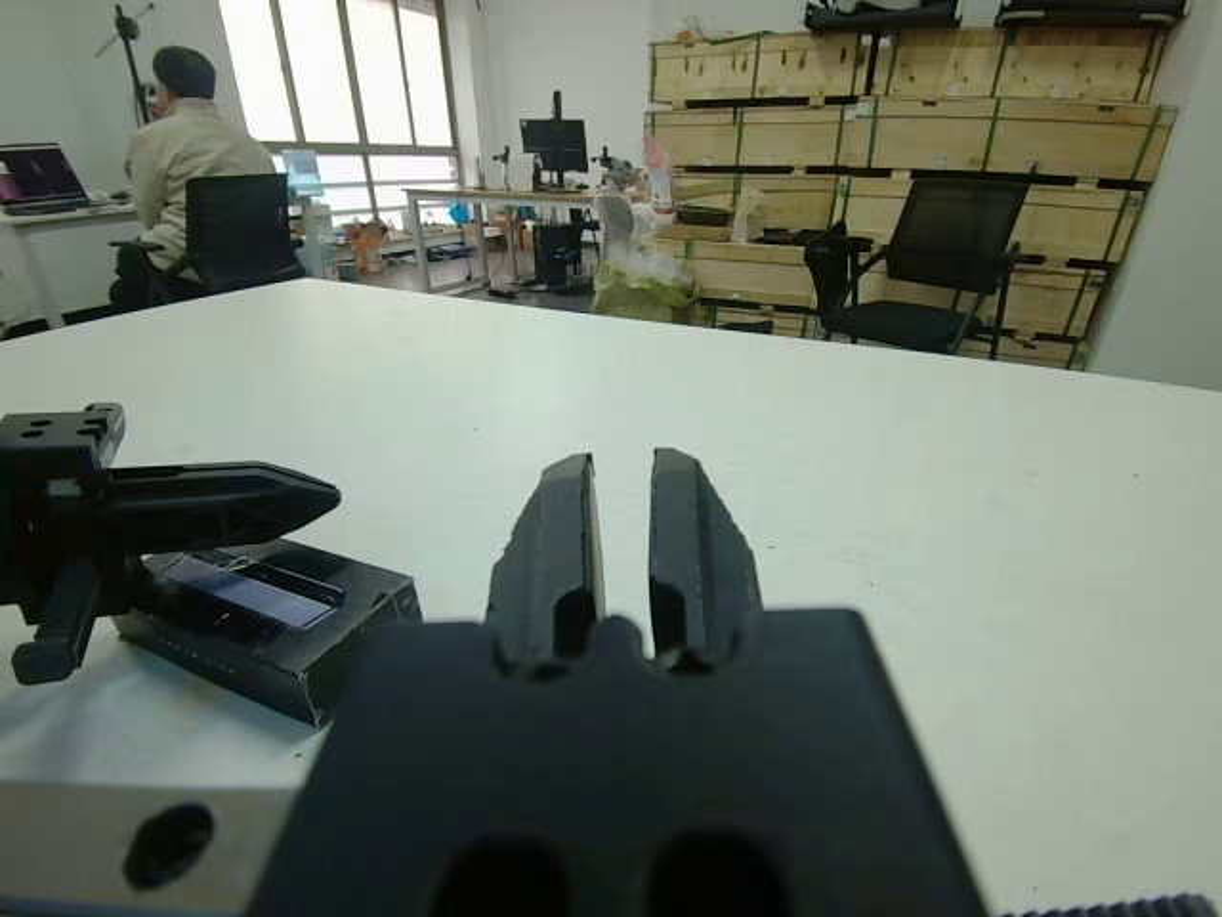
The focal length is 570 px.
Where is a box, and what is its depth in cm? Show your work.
Location: (270, 619)
Edge pixels: (236, 690), (299, 544)
Size in pixels = √((299 − 236)² + (690 − 544)²) = 159 px
Actual size ≈ 6.0 cm
Distance from the camera = focal length × actual size ÷ size in pixels = 570 × 6.0 ÷ 159 = 21.5 cm
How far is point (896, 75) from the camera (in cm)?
239.6
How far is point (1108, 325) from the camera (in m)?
2.017
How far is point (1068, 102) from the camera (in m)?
1.958
